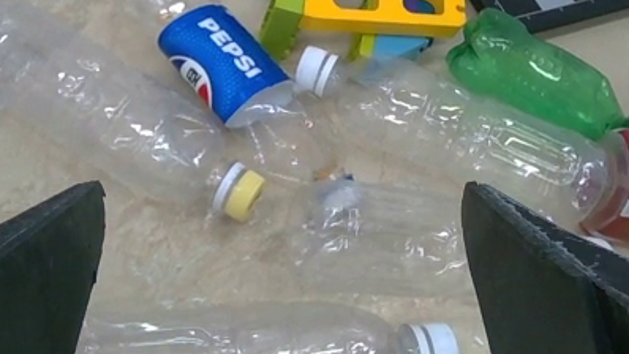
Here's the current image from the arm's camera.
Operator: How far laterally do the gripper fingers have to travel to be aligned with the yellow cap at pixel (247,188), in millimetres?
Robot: left 31
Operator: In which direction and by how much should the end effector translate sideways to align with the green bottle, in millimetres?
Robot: right 139
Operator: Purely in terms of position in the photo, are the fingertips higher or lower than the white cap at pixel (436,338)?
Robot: Higher.
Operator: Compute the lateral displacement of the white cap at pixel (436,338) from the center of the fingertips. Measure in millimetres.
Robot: right 74
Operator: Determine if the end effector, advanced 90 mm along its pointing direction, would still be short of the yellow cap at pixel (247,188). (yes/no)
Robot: Yes.
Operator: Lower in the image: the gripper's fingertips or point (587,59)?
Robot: The gripper's fingertips.
